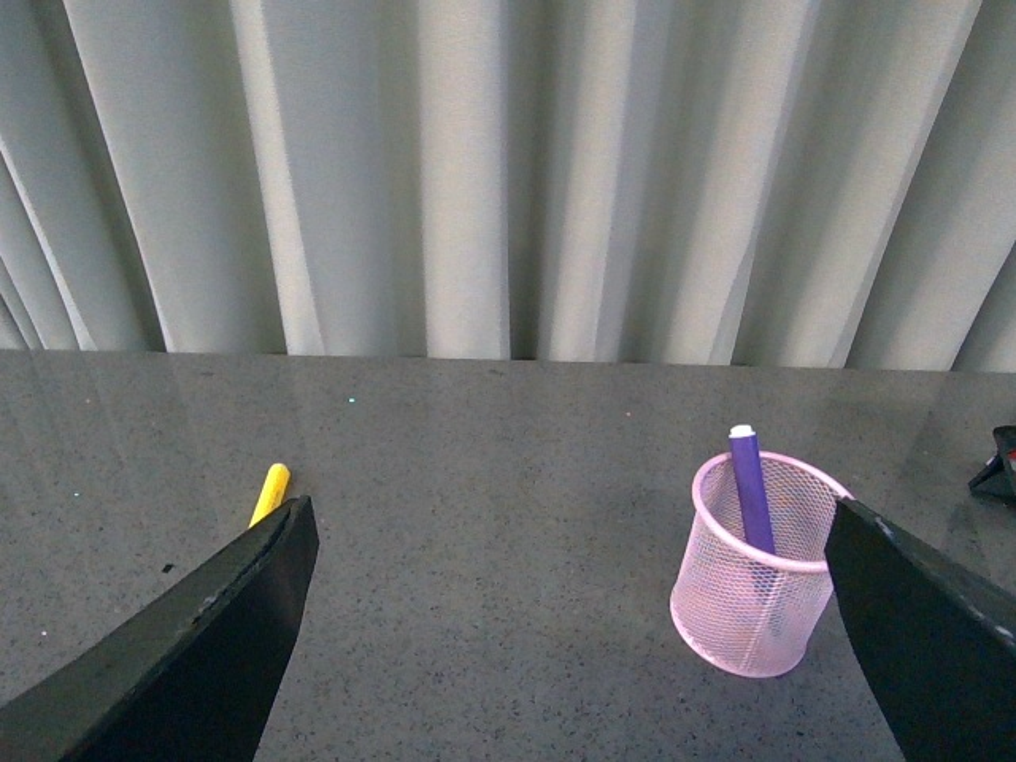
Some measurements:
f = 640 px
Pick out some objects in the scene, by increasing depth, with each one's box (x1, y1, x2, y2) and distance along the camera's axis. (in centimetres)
pink mesh cup: [670, 452, 851, 678], 33.0 cm
purple marker: [729, 424, 776, 554], 35.1 cm
yellow marker: [248, 464, 291, 529], 46.9 cm
black plastic object: [968, 425, 1016, 506], 50.8 cm

